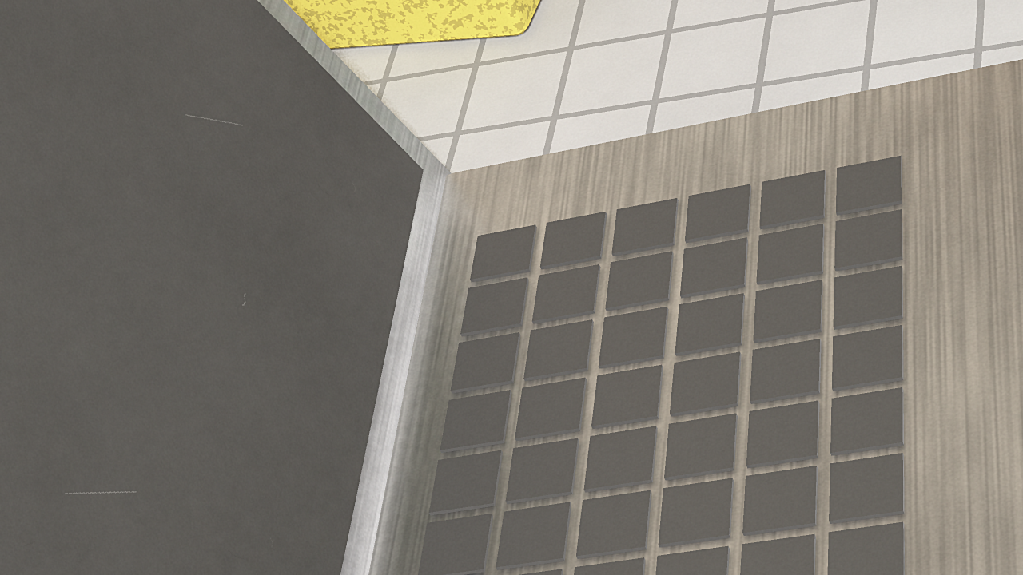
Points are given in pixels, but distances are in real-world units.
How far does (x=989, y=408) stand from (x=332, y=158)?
0.178 metres

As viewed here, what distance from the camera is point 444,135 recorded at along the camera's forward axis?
658 millimetres

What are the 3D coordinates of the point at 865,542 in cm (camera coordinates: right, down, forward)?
(7.4, 5.3, 48.6)

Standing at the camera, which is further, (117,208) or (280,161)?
(280,161)

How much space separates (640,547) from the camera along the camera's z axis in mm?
507

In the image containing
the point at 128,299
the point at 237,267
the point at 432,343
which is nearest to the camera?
the point at 128,299

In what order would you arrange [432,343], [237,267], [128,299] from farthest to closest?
[432,343], [237,267], [128,299]

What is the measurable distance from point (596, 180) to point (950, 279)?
108 mm

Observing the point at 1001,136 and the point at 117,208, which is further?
the point at 1001,136

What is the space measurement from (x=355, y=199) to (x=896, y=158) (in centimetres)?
13.4

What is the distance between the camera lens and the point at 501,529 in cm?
52.5

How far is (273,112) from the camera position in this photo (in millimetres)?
568

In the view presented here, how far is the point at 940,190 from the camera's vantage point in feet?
1.815

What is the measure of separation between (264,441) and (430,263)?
99 mm

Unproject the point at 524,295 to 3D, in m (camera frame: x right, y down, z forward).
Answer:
(0.003, 0.002, 0.578)

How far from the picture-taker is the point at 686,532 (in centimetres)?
50.5

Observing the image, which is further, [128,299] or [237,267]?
[237,267]

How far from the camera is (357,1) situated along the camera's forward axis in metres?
0.687

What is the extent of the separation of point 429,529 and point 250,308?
65mm

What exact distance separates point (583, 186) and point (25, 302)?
0.583ft

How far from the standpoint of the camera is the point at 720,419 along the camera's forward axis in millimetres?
525

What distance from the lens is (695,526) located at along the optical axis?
0.506m

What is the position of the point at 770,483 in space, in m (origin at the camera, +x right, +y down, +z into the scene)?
(0.056, 0.043, 0.507)
